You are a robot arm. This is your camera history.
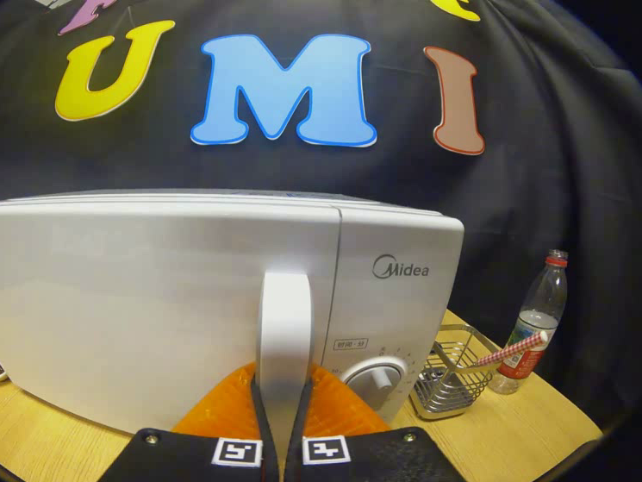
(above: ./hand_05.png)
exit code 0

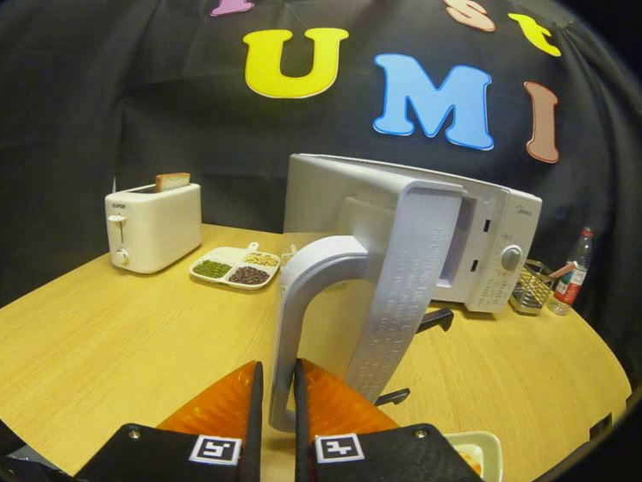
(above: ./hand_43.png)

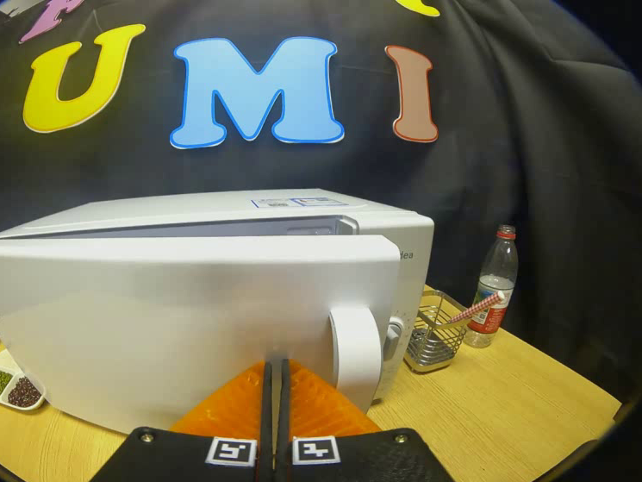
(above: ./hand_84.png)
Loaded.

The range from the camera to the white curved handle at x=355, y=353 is 12.4 cm.
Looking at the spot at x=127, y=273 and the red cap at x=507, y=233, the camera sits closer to the spot at x=127, y=273.
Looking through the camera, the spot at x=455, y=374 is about 31.8 cm away.
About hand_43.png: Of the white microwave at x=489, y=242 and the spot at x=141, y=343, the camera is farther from the white microwave at x=489, y=242.
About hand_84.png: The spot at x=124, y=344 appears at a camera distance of 12.2 cm.
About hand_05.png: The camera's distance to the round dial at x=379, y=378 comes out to 12.8 cm.
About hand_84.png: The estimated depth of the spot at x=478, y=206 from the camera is 64.1 cm.
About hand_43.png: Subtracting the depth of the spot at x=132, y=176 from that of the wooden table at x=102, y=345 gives -47.4 cm.
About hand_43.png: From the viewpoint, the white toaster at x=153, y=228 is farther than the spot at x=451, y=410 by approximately 18.4 cm.
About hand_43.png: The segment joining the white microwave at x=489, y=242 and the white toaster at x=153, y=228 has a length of 54.5 cm.
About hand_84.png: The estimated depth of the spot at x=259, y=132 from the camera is 48.6 cm.
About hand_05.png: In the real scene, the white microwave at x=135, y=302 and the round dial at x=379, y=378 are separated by 12.9 cm, point to point.
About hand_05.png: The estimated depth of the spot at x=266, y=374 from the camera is 9.7 cm.
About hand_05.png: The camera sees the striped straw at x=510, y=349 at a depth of 20.1 cm.
